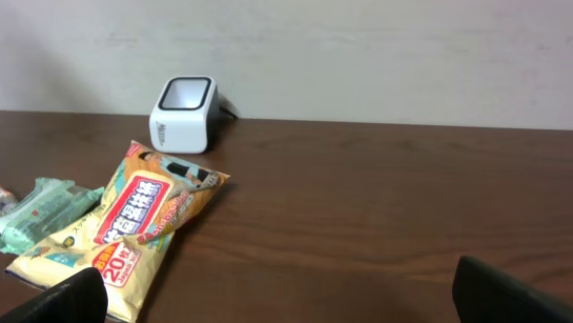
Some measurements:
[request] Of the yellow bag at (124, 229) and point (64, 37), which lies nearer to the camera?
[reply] The yellow bag at (124, 229).
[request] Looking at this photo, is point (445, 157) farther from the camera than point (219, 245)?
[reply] Yes.
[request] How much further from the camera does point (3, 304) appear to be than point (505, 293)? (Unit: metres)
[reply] 0.203 m.
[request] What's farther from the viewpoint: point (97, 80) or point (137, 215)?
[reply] Point (97, 80).
